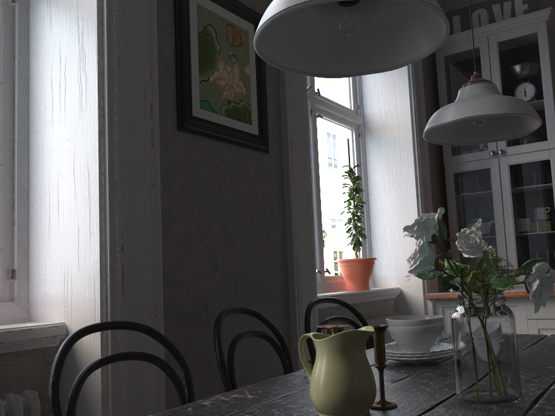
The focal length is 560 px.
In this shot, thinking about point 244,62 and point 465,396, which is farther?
point 244,62

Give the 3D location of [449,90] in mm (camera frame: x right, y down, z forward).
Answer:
(1295, -885, 4135)

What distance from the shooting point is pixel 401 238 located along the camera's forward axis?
3.79 metres

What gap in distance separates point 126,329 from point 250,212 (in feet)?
2.80

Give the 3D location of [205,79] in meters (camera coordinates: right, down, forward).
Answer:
(-0.27, -0.48, 2.14)

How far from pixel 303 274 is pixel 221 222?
1.79 feet

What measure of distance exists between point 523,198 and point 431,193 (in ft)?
2.06

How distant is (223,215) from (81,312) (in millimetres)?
641

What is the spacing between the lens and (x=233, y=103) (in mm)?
2258

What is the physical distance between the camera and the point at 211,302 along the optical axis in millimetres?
2038

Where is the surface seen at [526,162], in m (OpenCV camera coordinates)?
(1.72, -0.32, 3.76)

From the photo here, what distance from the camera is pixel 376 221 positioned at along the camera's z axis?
12.8 ft

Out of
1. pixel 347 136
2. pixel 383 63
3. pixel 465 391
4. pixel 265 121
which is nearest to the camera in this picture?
pixel 465 391

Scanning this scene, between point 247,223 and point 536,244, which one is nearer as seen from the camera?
point 247,223

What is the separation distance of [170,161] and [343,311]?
1655 millimetres

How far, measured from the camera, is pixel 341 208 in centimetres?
1097

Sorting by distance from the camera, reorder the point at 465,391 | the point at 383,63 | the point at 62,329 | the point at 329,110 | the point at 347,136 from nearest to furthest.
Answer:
the point at 465,391, the point at 383,63, the point at 62,329, the point at 329,110, the point at 347,136

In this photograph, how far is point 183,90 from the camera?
2021 mm

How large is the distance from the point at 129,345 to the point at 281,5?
1142 mm

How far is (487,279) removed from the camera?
1169 mm

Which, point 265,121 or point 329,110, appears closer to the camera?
point 265,121

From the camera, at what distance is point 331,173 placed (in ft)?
35.4

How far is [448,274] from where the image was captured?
1.18m
